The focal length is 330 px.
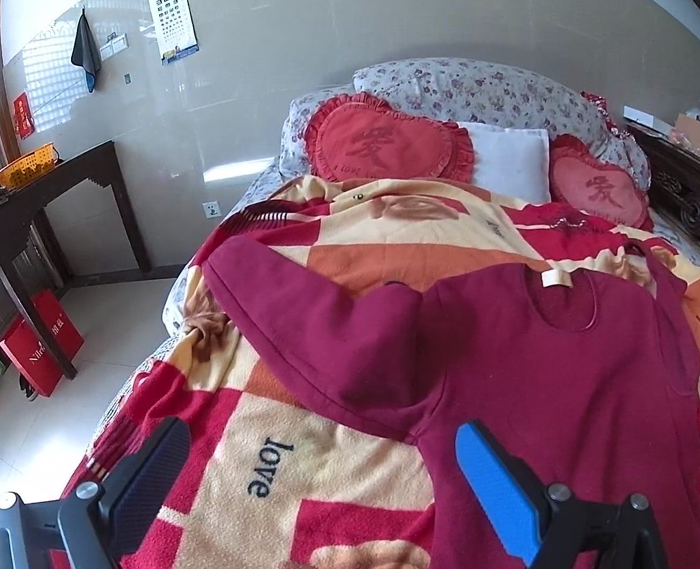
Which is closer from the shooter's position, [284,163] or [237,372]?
[237,372]

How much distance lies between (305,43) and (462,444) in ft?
4.479

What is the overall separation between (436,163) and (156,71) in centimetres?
126.2

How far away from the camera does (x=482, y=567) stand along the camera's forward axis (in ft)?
0.509

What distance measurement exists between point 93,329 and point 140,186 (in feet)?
2.476

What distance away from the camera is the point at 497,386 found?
27.6 centimetres

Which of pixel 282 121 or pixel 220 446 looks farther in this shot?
pixel 282 121

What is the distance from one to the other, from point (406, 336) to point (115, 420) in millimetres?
295

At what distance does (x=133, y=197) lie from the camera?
54.98 inches

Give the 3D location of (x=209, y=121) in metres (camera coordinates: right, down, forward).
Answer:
(-0.575, -0.718, 1.201)

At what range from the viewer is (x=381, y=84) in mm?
871

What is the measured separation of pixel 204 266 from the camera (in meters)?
0.438

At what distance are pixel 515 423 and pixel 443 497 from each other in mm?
93

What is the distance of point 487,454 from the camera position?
0.084 meters

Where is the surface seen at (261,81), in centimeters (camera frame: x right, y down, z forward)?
(-32.8, -82.6, 110.7)

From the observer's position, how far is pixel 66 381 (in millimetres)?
978

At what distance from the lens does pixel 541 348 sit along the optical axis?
0.296 metres

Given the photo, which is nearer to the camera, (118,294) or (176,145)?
(176,145)

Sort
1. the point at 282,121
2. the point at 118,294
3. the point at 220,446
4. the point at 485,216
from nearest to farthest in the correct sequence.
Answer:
the point at 220,446
the point at 485,216
the point at 282,121
the point at 118,294

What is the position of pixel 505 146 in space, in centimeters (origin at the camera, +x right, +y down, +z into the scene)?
(43.2, -39.0, 78.6)

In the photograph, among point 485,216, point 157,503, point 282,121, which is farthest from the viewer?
point 282,121

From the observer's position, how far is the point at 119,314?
1349 millimetres

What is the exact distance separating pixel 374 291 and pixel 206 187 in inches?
52.32
